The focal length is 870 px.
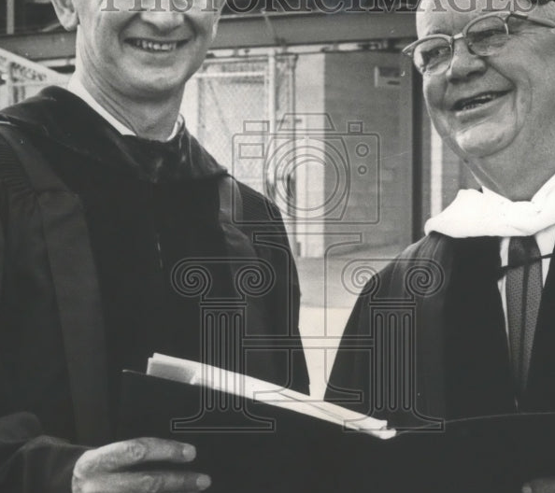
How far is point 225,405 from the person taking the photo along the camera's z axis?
2.61 metres

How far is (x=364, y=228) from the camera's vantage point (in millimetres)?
2631

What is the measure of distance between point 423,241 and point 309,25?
0.75m

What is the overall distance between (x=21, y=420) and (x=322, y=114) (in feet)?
4.21

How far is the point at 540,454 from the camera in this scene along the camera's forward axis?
259 centimetres

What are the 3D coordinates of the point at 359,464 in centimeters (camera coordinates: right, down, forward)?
(24, 65, 261)

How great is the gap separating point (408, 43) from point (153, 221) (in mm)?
942

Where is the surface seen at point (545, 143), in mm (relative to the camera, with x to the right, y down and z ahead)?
(813, -313, 2615)

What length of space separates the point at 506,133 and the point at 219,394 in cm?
116

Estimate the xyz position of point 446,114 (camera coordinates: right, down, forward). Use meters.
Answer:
(0.51, -0.40, 2.62)

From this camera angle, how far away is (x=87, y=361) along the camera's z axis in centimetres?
258

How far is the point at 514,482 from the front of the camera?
262 cm

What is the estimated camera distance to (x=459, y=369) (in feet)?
8.63

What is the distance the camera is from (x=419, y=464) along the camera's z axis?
262cm

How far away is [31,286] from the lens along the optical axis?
258cm

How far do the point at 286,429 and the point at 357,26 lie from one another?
1.23 m

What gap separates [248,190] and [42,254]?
2.07 ft

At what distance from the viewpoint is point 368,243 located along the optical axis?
2.64 meters
